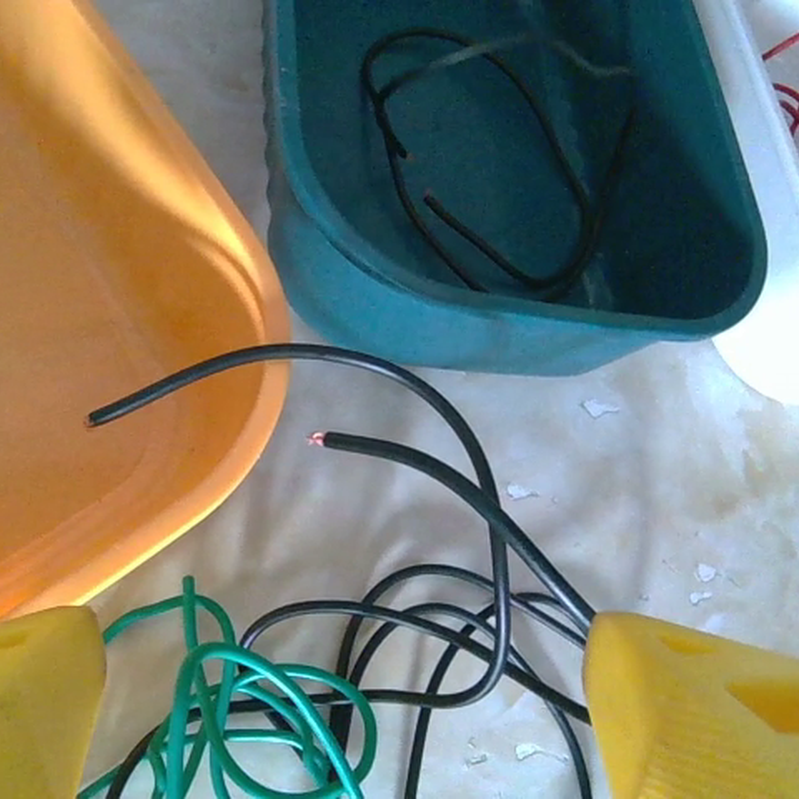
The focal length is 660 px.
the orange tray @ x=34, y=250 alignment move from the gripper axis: 93mm left and 28mm up
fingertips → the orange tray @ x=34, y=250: 159mm
